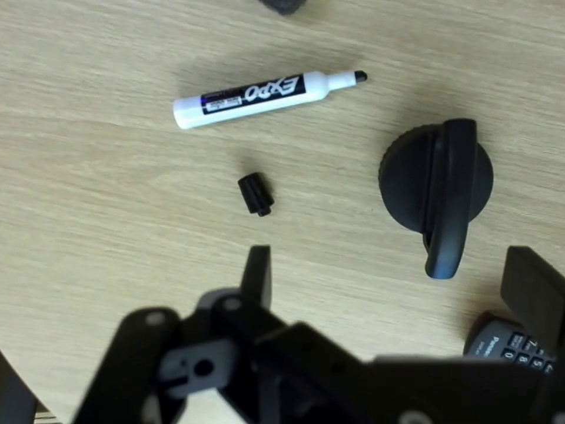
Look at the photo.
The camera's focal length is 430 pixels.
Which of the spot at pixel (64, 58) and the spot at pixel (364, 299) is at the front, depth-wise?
the spot at pixel (64, 58)
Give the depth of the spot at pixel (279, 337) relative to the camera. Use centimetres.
9.3 centimeters
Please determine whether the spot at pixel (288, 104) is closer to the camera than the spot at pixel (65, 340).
yes
